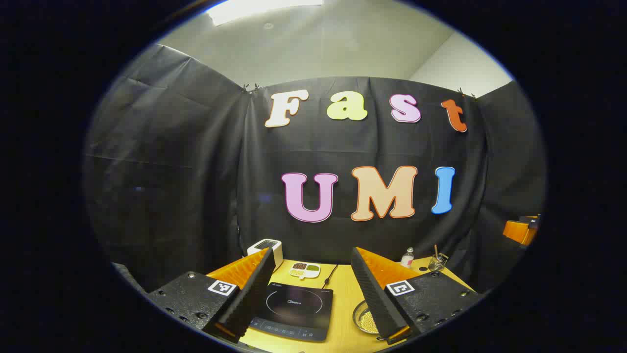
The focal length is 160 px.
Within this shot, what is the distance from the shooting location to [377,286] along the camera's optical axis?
74 millimetres

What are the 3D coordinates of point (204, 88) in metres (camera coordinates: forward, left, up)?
(0.604, 0.654, 0.620)

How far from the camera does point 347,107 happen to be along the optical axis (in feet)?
2.632

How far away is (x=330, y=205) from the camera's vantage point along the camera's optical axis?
2.645ft

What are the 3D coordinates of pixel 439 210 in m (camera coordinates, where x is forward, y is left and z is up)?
(0.692, -0.744, -0.208)

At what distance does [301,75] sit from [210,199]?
112.9cm

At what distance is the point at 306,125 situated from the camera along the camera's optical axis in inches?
33.49

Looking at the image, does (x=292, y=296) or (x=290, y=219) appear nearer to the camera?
(x=292, y=296)

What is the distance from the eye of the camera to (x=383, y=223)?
2.414 feet

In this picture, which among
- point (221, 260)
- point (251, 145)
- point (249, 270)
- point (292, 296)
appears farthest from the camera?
point (251, 145)

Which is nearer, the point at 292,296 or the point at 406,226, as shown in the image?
the point at 292,296

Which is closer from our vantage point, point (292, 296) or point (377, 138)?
point (292, 296)

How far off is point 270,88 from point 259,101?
146mm

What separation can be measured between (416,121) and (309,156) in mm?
680

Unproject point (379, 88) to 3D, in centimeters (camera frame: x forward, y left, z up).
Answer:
(75.7, -40.8, 63.7)

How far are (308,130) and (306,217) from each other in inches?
21.87

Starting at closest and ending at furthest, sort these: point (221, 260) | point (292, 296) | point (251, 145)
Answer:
point (292, 296) < point (221, 260) < point (251, 145)

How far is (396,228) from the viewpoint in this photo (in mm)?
723

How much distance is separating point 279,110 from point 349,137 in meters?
0.489

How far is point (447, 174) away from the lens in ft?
2.285

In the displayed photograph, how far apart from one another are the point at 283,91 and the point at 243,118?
1.181 ft

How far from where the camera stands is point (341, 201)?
792 mm

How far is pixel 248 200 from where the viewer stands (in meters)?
0.914
